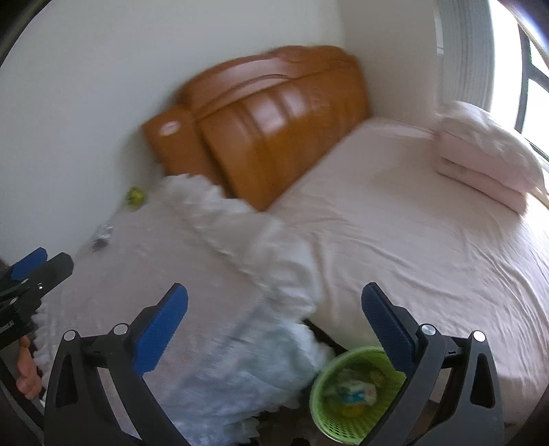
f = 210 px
### In terms of distance to the camera, which is greater: pixel x=325, y=282 or pixel x=304, y=189? Format: JSON
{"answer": "pixel x=304, y=189"}

### Find the distance between pixel x=114, y=235 and the camera. [millimeters] Format: JSON
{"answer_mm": 454}

### Using depth, how far is pixel x=325, y=282 from pixel x=304, y=189, in millimeters? Format: JSON
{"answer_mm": 429}

### Does pixel x=448, y=196 fall at a range of less than 300 mm from the camera? Format: JSON
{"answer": false}

### Give the depth of pixel x=133, y=253 relative to the camera. [millimeters] Format: JSON
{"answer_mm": 379}

